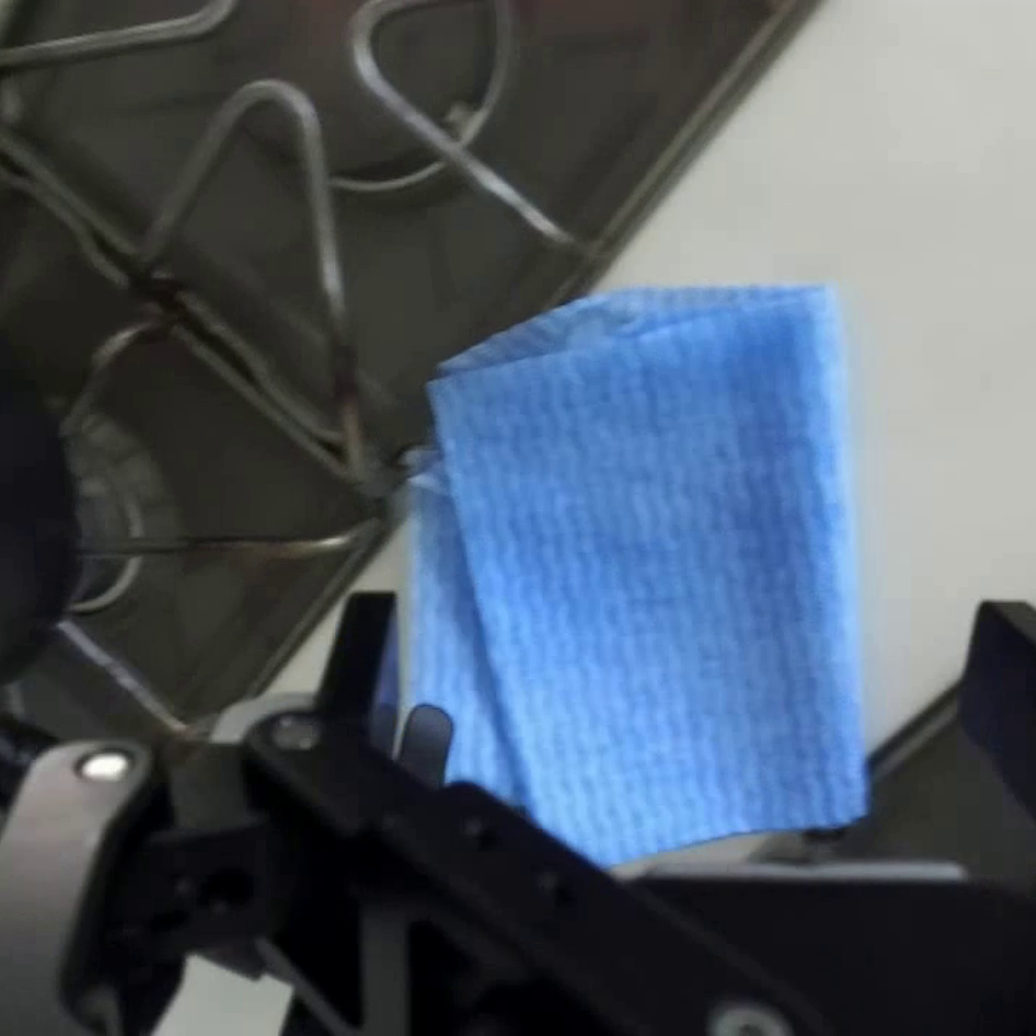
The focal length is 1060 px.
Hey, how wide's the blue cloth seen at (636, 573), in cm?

About 14.2 cm

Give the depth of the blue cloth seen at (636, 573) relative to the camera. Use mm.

About 344 mm

